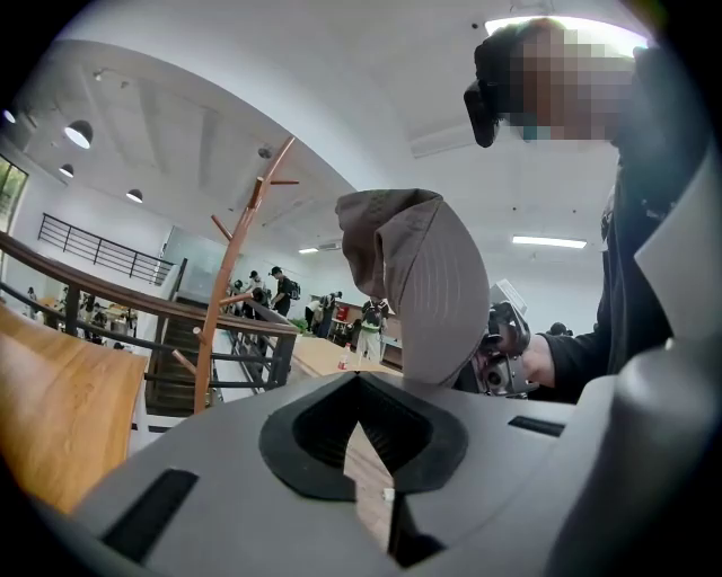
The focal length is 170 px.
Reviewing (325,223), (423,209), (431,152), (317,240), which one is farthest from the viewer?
(317,240)

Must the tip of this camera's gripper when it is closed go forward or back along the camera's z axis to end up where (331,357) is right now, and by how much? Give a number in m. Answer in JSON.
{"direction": "forward", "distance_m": 1.284}

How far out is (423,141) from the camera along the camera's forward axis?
63.89 inches

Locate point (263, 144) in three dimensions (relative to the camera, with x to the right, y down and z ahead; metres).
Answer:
(-1.268, -1.882, 1.658)

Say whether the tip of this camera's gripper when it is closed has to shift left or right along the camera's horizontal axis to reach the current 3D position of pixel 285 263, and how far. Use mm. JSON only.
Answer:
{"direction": "left", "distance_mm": 2685}

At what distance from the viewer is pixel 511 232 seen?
8.037 ft

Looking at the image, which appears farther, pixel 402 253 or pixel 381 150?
pixel 381 150

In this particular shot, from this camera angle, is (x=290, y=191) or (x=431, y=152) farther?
(x=290, y=191)

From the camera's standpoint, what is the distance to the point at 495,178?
1703 mm

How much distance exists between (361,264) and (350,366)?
3.920 feet

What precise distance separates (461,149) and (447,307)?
250.6cm

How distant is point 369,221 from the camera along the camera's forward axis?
0.532ft

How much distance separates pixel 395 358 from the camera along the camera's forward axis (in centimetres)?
383.9

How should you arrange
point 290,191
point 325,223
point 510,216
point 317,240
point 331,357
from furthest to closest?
point 317,240 → point 325,223 → point 290,191 → point 510,216 → point 331,357

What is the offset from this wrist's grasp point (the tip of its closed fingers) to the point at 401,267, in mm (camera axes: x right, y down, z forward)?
(24, -69, 19)

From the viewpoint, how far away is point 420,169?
204.5cm

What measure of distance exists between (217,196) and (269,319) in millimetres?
4222

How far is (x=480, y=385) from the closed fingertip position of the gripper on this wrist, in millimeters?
166

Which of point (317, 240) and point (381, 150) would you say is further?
point (317, 240)

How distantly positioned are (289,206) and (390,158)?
329.1 cm

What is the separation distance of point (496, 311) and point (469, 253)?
13.7cm

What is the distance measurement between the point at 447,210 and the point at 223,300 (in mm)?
487

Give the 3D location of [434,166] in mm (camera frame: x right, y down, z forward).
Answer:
(1010, -1656, 1914)

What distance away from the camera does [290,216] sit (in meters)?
4.430

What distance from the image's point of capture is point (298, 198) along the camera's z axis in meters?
3.569

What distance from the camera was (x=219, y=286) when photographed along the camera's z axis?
0.349 metres

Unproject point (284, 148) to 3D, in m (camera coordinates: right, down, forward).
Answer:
(-0.235, -0.438, 0.418)
